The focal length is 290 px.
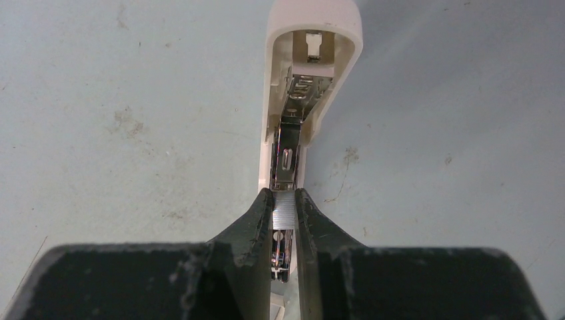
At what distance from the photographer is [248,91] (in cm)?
18.5

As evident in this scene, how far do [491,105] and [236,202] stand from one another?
7.46 inches

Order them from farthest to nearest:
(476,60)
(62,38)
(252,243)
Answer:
1. (476,60)
2. (62,38)
3. (252,243)

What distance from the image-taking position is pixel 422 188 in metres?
0.204

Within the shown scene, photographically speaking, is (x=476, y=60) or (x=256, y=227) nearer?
(x=256, y=227)

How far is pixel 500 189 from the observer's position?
208 millimetres

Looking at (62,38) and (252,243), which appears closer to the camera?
(252,243)

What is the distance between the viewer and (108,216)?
191 mm

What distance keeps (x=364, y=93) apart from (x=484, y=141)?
0.095m

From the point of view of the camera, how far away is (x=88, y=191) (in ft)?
0.614

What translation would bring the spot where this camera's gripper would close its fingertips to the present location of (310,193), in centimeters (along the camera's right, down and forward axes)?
(1.9, 0.4, 4.9)

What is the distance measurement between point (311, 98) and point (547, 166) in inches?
8.28

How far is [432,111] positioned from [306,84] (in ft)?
0.452

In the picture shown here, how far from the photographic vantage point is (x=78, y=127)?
0.181 metres

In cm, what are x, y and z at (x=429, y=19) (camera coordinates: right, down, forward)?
(9.5, -9.3, 18.7)

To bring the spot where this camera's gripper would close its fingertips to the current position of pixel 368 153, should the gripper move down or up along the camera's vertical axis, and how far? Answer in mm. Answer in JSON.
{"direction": "up", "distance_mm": 23}

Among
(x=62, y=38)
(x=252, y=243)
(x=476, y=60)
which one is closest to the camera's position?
(x=252, y=243)

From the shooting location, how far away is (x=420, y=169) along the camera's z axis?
0.202 metres

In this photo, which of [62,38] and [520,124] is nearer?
[62,38]

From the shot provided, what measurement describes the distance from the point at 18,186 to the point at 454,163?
29.4cm

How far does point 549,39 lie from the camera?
195 millimetres

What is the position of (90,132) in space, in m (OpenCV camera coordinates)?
(-0.124, -0.018, 0.182)

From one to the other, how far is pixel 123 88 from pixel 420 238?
0.227m

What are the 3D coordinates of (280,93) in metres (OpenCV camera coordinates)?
(-0.002, -0.026, 0.110)

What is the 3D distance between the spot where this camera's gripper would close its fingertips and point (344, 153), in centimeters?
6.6

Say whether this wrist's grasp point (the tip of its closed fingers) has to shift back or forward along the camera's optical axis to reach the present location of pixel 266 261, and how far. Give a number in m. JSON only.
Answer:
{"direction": "back", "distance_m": 0.056}

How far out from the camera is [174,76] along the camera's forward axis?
0.181m
